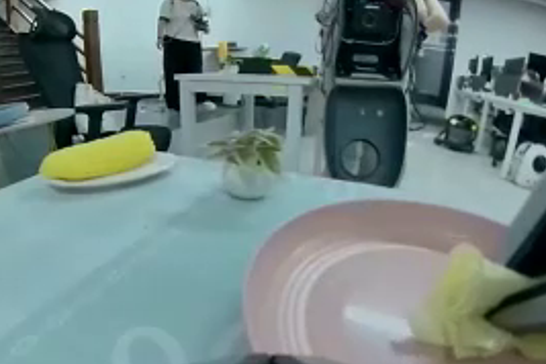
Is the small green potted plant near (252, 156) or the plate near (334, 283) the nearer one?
The plate.
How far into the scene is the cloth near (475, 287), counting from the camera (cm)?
14.6 cm.
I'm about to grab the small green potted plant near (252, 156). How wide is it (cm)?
6.5 cm.
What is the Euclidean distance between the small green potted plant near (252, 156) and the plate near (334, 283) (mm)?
155 mm.
